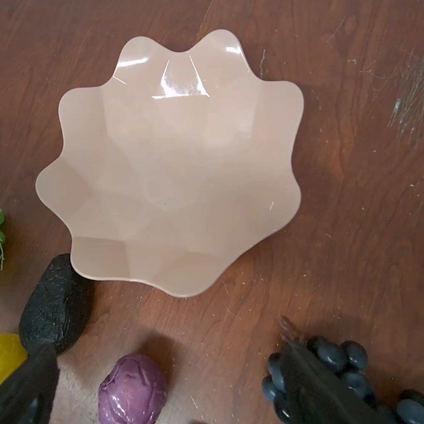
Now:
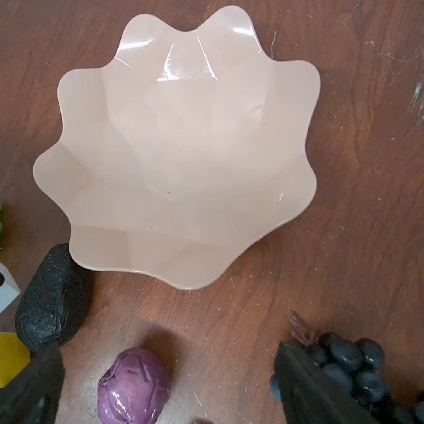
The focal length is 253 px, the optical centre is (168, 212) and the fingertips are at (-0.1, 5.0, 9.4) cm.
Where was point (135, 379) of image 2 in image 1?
[134, 383]
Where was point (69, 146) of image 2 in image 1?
[70, 160]
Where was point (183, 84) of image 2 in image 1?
[178, 101]
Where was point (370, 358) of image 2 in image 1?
[354, 359]
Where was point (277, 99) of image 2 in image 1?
[265, 117]
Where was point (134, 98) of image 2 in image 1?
[131, 112]
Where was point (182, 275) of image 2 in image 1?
[177, 283]
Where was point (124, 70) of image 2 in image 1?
[121, 88]
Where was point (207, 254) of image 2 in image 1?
[201, 262]
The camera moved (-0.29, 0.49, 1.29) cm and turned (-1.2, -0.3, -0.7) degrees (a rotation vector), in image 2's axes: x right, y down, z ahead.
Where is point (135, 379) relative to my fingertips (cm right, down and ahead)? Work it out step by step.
Same point in image 1: (134, 383)
Lens distortion: small
Without the rotation = (134, 383) rotated by (1.2, 0.3, 0.7) degrees = (134, 375)
Parallax in y = 375 - 379 = -4 px, too small to triangulate
Estimated depth ≈ 19.1 cm
Right of the camera ≈ -2.5 cm
Down from the camera ≈ 11.8 cm
Offset = (right, down, depth) - fingertips = (-2.5, 11.8, 19.1) - (-0.1, 5.0, 9.4) = (-2.4, 6.8, 9.7) cm
If I closed now, would that point be between the fingertips? no
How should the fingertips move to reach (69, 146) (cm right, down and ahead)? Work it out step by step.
Same point in image 1: (70, 160)
Lens distortion: small
Without the rotation = (70, 160) rotated by (1.2, 0.3, 0.7) degrees = (72, 153)
Parallax in y = 153 - 146 = 7 px, too small to triangulate
Estimated depth ≈ 26.5 cm
Right of the camera ≈ -10.3 cm
Down from the camera ≈ -6.5 cm
Offset = (right, down, depth) - fingertips = (-10.3, -6.5, 26.5) - (-0.1, 5.0, 9.4) = (-10.2, -11.5, 17.1) cm
If I closed now, would that point be between the fingertips? no
